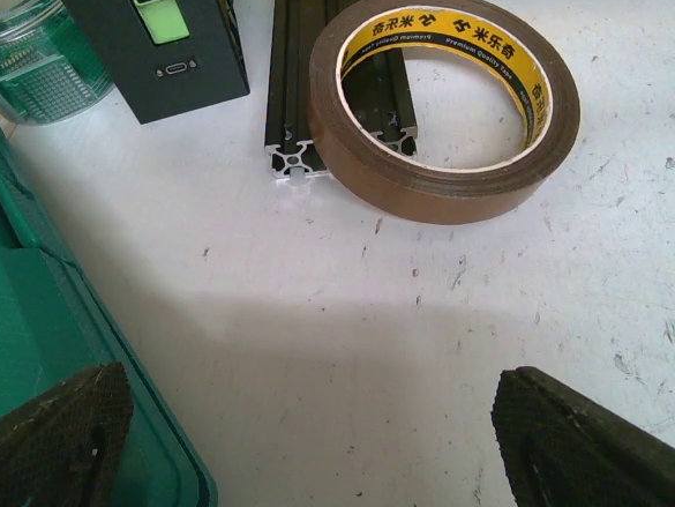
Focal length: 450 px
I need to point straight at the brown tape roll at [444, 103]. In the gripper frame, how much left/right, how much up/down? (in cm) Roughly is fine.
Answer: 6 cm to the right and 4 cm up
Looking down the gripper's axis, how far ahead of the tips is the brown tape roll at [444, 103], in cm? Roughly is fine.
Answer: approximately 14 cm
